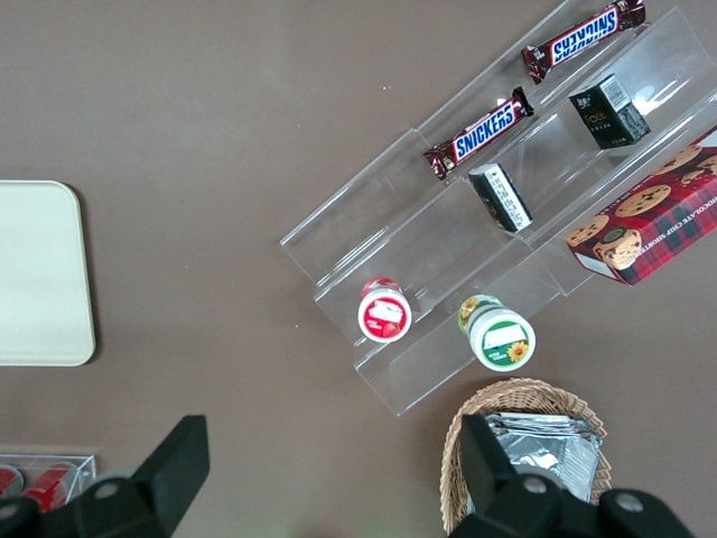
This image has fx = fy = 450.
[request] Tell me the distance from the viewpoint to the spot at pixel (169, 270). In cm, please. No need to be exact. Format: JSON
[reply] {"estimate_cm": 60}
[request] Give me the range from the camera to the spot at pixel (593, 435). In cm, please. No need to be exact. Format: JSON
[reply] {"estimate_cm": 58}
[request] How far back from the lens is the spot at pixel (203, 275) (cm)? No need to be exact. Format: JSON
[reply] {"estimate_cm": 60}
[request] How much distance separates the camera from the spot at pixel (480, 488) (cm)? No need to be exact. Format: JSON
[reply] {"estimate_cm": 12}
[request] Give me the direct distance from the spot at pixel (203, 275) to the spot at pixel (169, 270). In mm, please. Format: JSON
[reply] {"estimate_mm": 45}
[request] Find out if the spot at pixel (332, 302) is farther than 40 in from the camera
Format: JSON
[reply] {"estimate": false}
